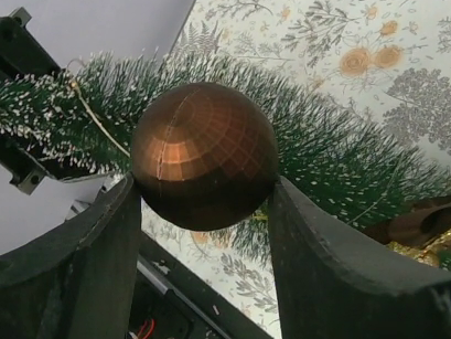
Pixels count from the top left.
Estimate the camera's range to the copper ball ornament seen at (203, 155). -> That's 12.5 centimetres.
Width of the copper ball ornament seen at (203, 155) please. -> Around 4.6 centimetres across.
